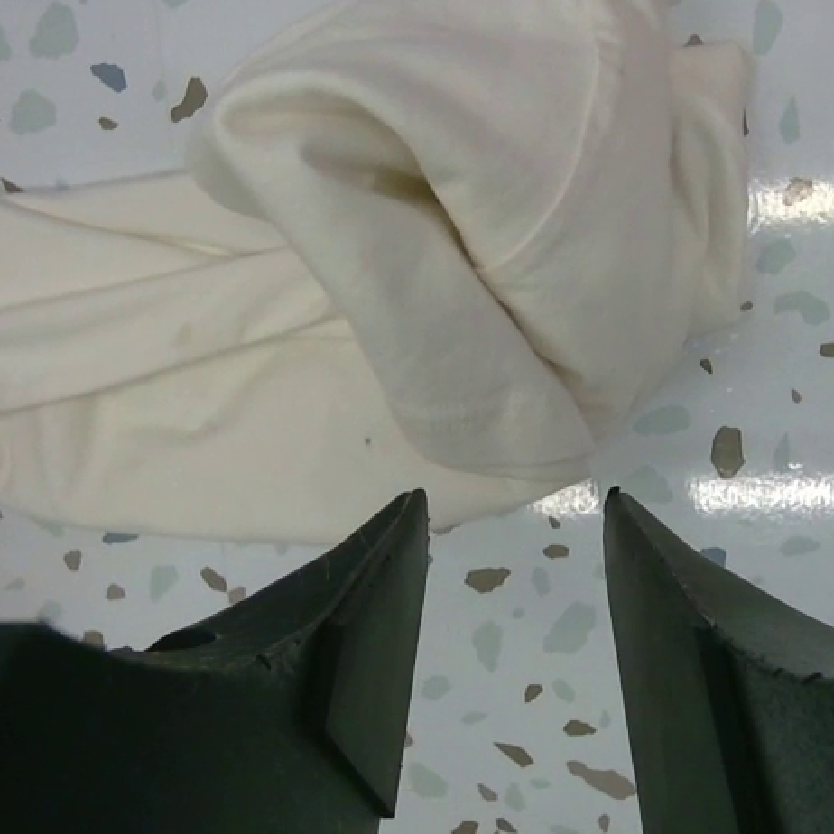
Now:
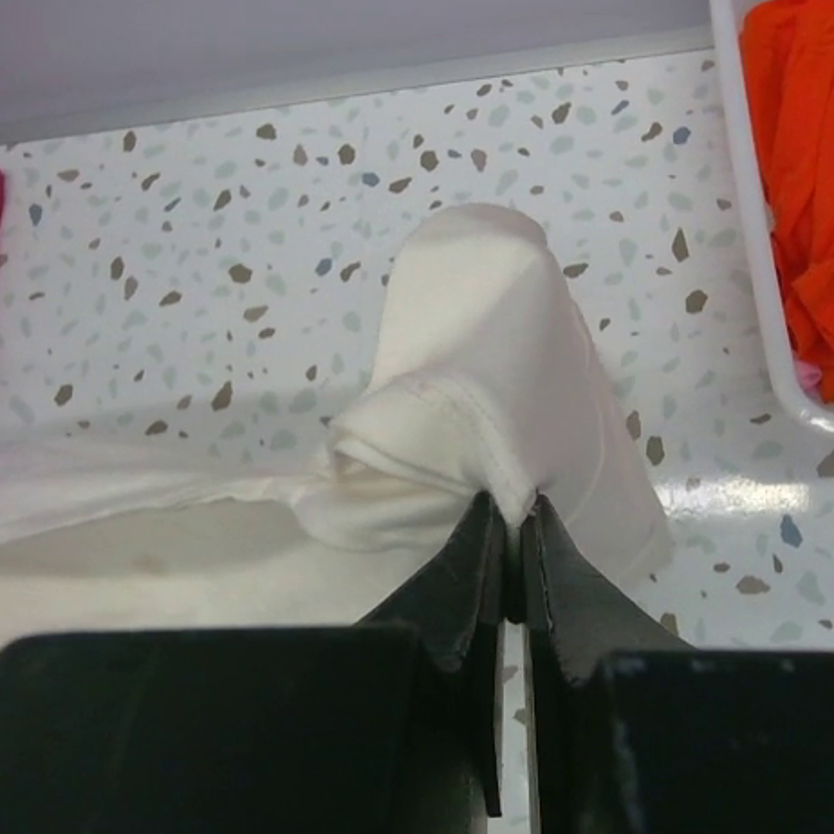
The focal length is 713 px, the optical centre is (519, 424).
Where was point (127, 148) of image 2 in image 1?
out of view
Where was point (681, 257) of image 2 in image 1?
out of view
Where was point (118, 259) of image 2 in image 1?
out of view
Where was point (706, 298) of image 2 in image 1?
out of view
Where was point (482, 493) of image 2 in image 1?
moved
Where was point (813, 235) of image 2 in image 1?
out of view
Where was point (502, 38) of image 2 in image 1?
out of view
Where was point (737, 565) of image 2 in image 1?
out of view
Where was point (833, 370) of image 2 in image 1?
out of view
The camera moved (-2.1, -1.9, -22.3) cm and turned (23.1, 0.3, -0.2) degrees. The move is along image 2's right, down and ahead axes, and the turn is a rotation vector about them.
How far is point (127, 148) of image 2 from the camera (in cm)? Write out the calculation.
In image 1: out of view, so can't triangulate
Depth ≈ 61.1 cm
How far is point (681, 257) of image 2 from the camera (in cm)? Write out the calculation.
In image 1: out of view, so can't triangulate
Depth ≈ 52.0 cm
